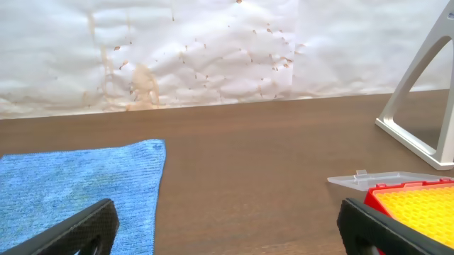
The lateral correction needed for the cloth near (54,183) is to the left.
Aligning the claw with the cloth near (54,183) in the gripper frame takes 27.8 centimeters left and 16.3 centimeters down.
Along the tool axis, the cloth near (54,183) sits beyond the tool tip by 19.4 centimeters.
